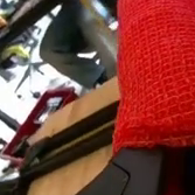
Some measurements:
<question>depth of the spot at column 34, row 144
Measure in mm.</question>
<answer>768 mm or so.</answer>
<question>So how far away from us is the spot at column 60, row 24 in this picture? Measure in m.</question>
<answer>About 2.379 m.</answer>
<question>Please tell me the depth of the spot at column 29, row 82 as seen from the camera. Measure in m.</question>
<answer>Roughly 3.701 m from the viewpoint.</answer>
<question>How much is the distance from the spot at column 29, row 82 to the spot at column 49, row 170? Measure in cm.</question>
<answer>approx 307.9 cm</answer>
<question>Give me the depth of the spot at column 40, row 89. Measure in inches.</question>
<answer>About 138.6 in from the camera.</answer>
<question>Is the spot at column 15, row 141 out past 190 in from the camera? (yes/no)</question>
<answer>no</answer>
